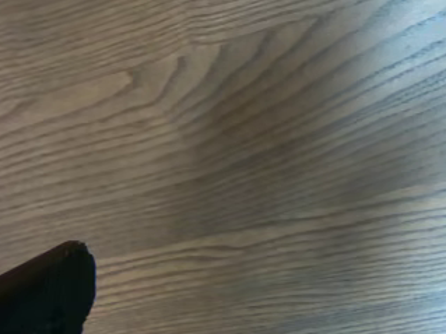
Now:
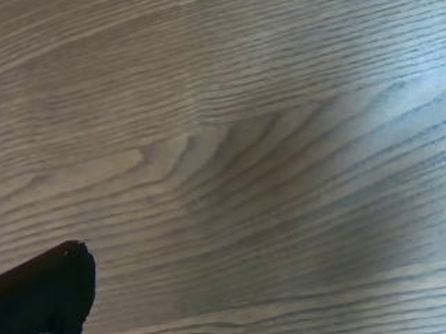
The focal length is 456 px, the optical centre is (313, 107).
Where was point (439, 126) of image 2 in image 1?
[444, 41]
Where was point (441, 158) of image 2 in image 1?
[445, 76]
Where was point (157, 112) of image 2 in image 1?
[143, 31]
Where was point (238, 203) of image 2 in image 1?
[232, 125]
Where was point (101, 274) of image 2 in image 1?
[95, 200]
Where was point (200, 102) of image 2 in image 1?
[189, 20]
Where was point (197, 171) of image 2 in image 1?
[189, 93]
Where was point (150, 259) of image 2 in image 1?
[144, 184]
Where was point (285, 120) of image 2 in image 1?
[280, 38]
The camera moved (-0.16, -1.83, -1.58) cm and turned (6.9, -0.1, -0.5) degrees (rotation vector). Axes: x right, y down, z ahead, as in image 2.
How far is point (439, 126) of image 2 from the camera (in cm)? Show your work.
In image 1: (444, 41)
Lens distortion: small
With the camera's turn undone = (444, 41) rotated by (-6.9, 0.1, 0.5) degrees = (444, 97)
Parallax in y = 97 - 126 = -29 px
Pixels from centre = 97 - 107 = -10 px
Depth = (focal length * move down - pixels from centre * move ahead) / parallax = (456 * (-1.83) - (-10) * (-1.58)) / (-29) = (-834.48 - 15.8) / (-29) = -850.28 / (-29) = 29.3 cm
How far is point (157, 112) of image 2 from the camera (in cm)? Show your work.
In image 1: (143, 31)
Lens distortion: small
With the camera's turn undone = (143, 31) rotated by (-6.9, 0.1, 0.5) degrees = (146, 85)
Parallax in y = 85 - 112 = -27 px
Pixels from centre = 85 - 107 = -22 px
Depth = (focal length * move down - pixels from centre * move ahead) / parallax = (456 * (-1.83) - (-22) * (-1.58)) / (-27) = (-834.48 - 34.76) / (-27) = -869.24 / (-27) = 32.2 cm
